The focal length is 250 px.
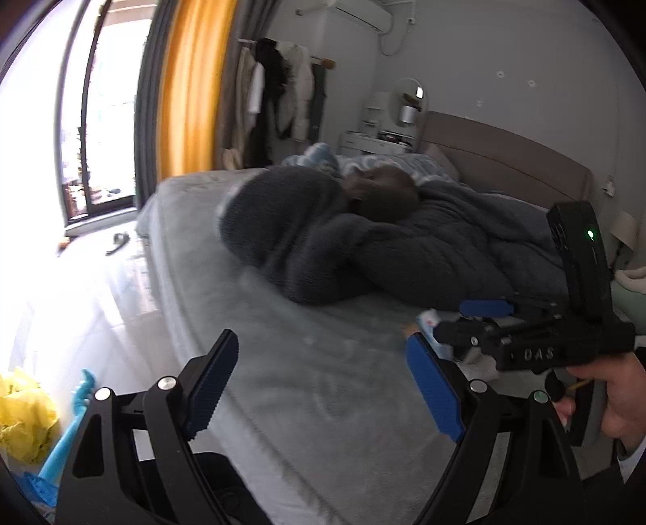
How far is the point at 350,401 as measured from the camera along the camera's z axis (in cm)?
22.0

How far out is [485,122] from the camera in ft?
4.84

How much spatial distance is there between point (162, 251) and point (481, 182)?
1.94m

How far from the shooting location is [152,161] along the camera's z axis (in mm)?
1272

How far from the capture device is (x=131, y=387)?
1.764 feet

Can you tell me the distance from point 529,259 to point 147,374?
1049mm

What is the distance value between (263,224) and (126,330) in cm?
82.0

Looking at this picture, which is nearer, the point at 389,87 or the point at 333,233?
the point at 333,233

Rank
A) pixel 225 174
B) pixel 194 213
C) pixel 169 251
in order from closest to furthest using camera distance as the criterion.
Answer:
pixel 169 251
pixel 194 213
pixel 225 174

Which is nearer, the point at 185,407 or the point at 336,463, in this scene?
the point at 185,407

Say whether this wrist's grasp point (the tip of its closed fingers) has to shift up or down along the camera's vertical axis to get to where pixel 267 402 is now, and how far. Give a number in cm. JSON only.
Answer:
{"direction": "down", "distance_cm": 9.7}

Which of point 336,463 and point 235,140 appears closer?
point 336,463

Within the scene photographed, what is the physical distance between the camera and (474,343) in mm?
144

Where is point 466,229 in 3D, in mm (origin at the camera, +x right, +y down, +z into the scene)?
(308, -82, 462)

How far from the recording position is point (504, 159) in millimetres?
1339

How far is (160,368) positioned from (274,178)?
70.3 cm

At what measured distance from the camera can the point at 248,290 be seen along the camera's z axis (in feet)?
1.19

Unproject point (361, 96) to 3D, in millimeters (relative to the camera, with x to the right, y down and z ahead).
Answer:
(427, -1829, 2163)

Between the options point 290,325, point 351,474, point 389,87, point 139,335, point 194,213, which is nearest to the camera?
point 351,474

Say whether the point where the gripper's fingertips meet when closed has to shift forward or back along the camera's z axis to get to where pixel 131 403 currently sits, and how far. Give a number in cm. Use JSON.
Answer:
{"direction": "back", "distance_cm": 7.1}

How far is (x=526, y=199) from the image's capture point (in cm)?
124.9

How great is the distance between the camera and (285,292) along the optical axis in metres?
0.36

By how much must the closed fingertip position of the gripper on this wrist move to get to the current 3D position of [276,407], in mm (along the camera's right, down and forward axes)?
(-43, 100, 81)

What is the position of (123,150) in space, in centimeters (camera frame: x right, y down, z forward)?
(-159.7, -95.5, 135.5)

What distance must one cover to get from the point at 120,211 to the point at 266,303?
6.415ft

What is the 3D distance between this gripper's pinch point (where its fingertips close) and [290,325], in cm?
18.5

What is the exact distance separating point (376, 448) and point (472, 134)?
85.33 inches
